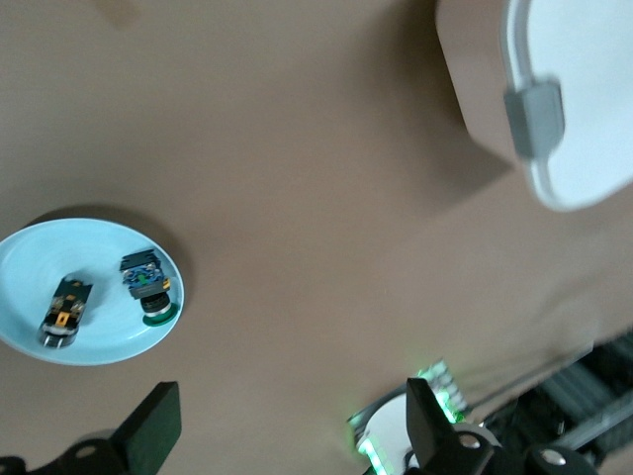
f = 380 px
the orange switch at [61, 314] camera distance:
14.9 in
deeper object, the spot at pixel [535, 136] vs the spot at pixel [232, 304]:
the spot at pixel [232, 304]
shallower of the pale blue plate at [84, 336] and the spot at pixel [61, 329]:
the spot at pixel [61, 329]
depth to the spot at pixel [77, 42]:
12.1 in
depth to the spot at pixel [609, 332]:
30.8 in
distance camera to the spot at pixel [55, 127]:
13.1 in
distance the pale blue plate at [84, 336] to the orange switch at [61, 314]:
2.9 in
real distance the spot at pixel [61, 329] to the spot at pixel [232, 304]:
7.0 in
